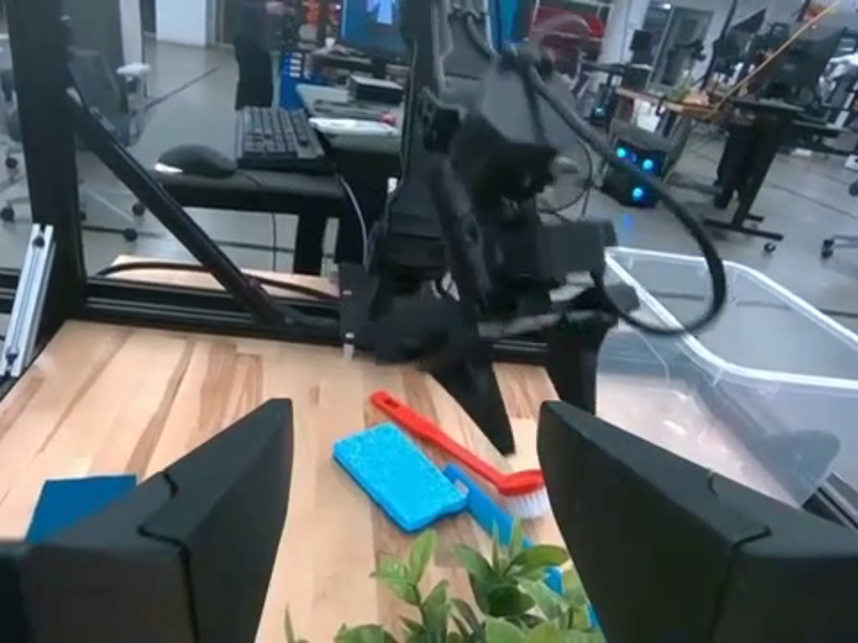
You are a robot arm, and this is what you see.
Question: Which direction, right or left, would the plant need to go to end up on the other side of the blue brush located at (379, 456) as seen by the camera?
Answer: left

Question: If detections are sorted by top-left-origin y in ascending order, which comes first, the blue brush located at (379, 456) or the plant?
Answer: the blue brush

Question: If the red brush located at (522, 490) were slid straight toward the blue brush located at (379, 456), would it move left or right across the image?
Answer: left

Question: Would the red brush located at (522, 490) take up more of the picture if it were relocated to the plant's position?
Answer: yes

